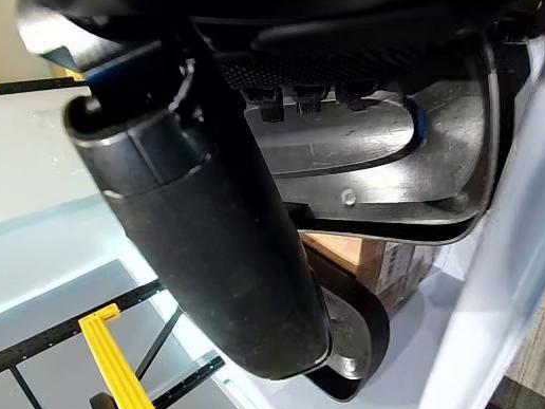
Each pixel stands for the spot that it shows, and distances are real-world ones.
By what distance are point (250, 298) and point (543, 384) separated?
2.556 feet

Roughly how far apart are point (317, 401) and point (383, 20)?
0.372 metres

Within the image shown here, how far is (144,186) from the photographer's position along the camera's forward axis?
0.174ft

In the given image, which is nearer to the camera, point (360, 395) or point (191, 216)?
point (191, 216)

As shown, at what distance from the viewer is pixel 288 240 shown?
69 mm

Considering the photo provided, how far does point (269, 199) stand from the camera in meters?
0.064

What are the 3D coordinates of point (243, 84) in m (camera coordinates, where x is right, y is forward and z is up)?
(-0.006, 0.065, 0.025)

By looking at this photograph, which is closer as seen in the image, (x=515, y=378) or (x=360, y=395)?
(x=360, y=395)

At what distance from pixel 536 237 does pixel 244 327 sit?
0.117 meters

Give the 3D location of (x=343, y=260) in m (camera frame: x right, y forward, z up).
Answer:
(0.071, 0.314, -0.056)

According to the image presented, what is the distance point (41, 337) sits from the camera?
0.864 m

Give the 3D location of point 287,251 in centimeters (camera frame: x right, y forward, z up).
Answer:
(0.3, 6.8, -1.0)

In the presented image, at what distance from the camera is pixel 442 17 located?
0.049 m

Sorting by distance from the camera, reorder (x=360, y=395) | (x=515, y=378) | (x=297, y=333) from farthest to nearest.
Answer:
(x=515, y=378), (x=360, y=395), (x=297, y=333)

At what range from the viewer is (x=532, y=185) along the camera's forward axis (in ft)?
0.365

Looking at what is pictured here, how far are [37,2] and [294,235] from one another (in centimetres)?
5.8

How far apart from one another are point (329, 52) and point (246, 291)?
0.159 ft

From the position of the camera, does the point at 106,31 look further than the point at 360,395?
No

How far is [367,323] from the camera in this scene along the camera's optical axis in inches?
11.17

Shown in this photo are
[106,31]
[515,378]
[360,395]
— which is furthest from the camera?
[515,378]

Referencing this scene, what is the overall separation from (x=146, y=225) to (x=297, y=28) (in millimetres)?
42

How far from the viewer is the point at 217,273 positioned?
63mm

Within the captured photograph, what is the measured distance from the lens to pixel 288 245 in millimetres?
68
